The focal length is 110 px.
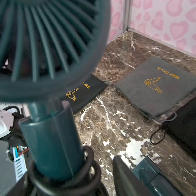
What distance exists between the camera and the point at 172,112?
0.430m

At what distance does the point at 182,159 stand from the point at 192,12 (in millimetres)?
507

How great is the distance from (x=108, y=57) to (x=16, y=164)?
2.054ft

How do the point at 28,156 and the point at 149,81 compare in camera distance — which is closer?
the point at 28,156

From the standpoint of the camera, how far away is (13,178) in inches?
13.64

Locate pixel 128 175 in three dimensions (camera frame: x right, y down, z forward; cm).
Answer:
(1.8, 4.5, 7.4)

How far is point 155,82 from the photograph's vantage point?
49.4 cm

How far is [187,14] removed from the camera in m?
0.518

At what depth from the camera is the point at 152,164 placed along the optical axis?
0.312 m

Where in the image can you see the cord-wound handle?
(52, 135)

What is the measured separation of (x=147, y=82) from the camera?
0.496m

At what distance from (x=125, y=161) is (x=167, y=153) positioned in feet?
0.409

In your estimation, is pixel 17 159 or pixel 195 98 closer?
pixel 17 159

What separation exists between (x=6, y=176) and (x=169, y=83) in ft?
2.286

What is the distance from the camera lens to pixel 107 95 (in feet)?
1.615

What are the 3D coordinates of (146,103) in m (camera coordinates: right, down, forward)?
(0.170, 0.020, 0.443)

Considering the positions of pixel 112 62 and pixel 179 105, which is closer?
pixel 179 105

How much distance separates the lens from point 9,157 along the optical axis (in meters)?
0.377
